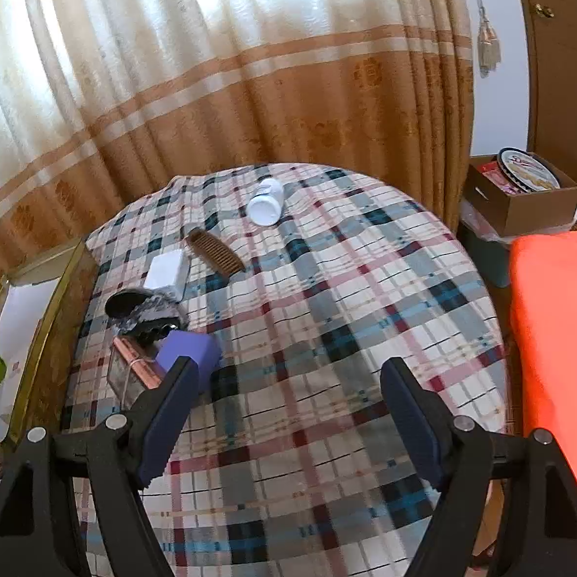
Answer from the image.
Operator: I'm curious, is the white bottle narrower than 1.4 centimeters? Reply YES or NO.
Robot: NO
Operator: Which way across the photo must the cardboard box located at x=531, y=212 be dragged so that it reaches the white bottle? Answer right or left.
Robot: Left
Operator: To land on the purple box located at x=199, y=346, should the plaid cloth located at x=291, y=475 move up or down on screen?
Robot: Up
